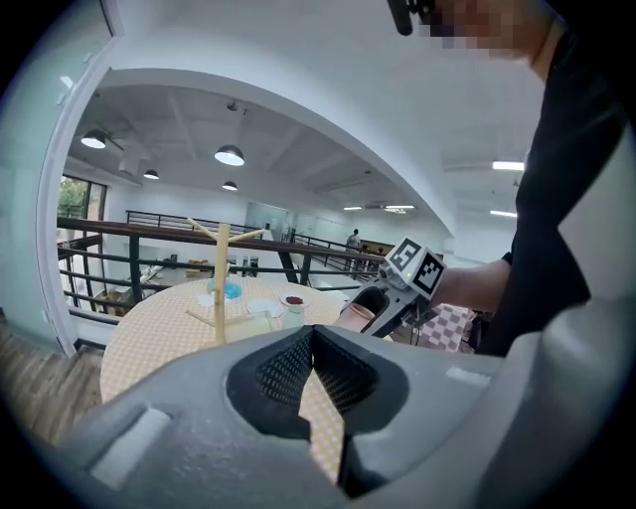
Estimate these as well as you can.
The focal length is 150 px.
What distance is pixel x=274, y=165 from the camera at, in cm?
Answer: 523.5
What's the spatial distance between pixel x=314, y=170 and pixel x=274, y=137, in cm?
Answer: 205.5
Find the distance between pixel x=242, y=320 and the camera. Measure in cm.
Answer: 29.5
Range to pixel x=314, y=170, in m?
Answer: 5.237
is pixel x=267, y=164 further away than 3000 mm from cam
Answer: yes
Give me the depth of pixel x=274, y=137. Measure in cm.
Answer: 350.6
